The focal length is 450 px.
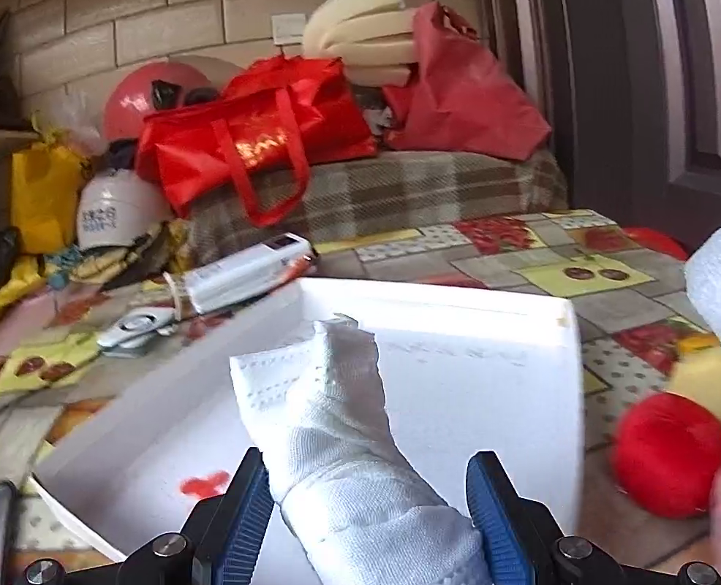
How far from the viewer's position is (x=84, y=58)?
33.83 inches

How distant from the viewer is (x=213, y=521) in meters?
0.081

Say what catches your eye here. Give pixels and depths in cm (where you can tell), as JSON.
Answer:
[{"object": "folded white cloth", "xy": [354, 475], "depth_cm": 9.7}, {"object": "red plush ball", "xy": [668, 453], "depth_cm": 16.3}, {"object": "white tray", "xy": [566, 402]}]

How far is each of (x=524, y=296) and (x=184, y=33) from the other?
102.9 cm

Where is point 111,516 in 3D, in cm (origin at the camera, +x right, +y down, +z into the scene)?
(-13.9, 11.8, 19.8)

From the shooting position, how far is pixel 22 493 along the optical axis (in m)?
0.214

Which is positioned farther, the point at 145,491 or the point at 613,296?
the point at 613,296

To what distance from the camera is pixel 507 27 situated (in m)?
0.909

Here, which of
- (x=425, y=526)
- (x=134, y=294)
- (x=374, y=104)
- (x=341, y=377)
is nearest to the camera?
(x=425, y=526)

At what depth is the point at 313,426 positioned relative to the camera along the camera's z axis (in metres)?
0.104

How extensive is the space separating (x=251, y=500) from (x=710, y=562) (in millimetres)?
208

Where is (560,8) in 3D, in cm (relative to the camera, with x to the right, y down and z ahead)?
(41.6, -63.0, 76.1)

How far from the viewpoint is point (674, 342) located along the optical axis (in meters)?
0.328

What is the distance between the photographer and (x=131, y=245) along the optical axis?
78.8cm

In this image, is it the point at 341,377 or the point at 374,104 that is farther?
the point at 374,104

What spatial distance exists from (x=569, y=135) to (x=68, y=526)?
3.321 ft

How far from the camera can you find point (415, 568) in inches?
3.20

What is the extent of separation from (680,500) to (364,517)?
0.539 feet
